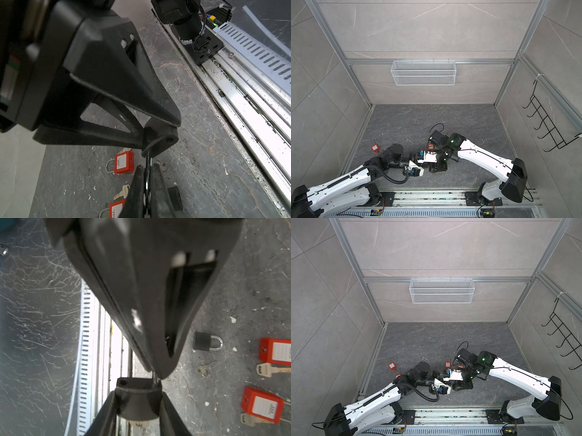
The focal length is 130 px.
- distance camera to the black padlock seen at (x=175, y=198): 239mm
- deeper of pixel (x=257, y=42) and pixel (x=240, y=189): pixel (x=257, y=42)
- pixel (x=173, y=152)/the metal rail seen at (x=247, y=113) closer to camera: the metal rail seen at (x=247, y=113)
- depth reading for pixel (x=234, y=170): 214mm
